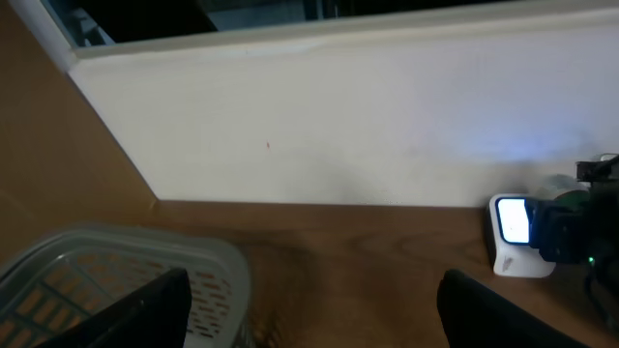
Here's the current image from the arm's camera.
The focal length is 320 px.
Q1. Checking alignment with the perforated grey basket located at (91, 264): does the arm go left or right?
A: right
B: left
A1. B

Q2. Robot self-check: advance 20 inches in gripper direction; still short of the perforated grey basket?
A: No
B: Yes
A2. A

